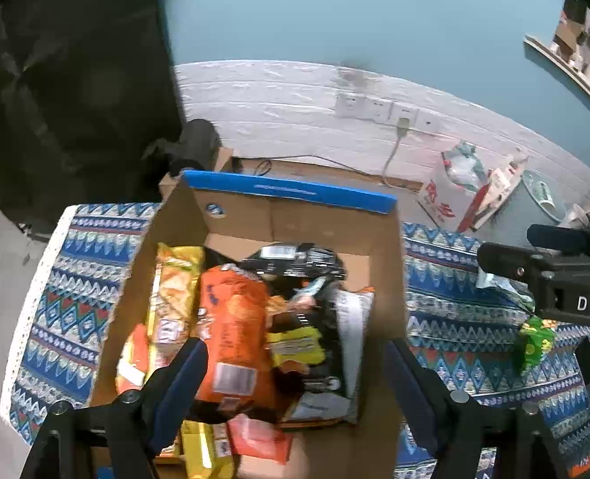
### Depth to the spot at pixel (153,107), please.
Approximately 633mm

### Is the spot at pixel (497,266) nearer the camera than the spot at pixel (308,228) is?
Yes

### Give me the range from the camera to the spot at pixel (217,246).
Approximately 341mm

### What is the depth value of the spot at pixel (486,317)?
Approximately 305mm

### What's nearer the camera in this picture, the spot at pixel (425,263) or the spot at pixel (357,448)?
The spot at pixel (357,448)

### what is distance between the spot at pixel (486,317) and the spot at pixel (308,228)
Approximately 282mm

